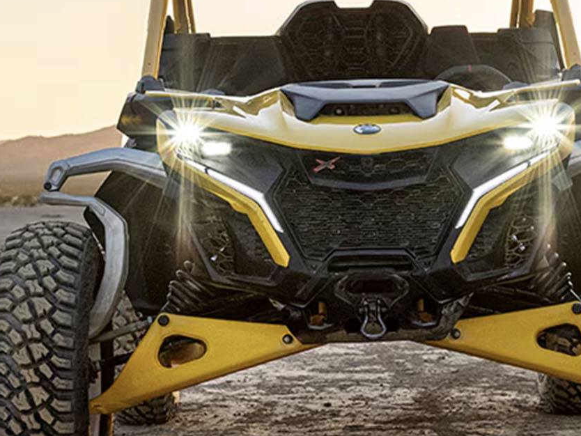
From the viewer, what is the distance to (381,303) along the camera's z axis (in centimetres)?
684

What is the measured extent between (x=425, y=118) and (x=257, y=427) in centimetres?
399

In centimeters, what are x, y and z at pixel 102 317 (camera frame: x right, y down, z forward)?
(-82, 44, 728)

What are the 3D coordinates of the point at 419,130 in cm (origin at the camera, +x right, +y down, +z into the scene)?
(54, -37, 690)

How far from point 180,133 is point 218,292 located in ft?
2.34

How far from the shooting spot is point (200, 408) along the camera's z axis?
37.9 ft

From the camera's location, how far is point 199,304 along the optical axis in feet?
24.1

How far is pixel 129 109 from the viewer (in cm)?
771

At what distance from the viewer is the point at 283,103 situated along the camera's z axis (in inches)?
284

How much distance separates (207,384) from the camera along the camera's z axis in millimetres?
12821

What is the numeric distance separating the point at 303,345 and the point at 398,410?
4.09 meters

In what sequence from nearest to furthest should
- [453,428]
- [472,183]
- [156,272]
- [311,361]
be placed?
1. [472,183]
2. [156,272]
3. [453,428]
4. [311,361]

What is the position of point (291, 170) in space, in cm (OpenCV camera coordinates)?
(0, -20, 698)

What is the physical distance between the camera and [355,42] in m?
8.69

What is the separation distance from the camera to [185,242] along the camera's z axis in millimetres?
7223

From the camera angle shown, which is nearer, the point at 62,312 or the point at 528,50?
the point at 62,312

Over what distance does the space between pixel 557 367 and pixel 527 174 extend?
0.86 metres

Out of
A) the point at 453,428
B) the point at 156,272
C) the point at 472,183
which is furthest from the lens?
the point at 453,428

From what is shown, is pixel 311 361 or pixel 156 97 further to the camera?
pixel 311 361

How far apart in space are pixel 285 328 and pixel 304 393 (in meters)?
4.93

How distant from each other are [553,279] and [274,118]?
4.70 ft

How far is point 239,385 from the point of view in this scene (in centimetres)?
1264
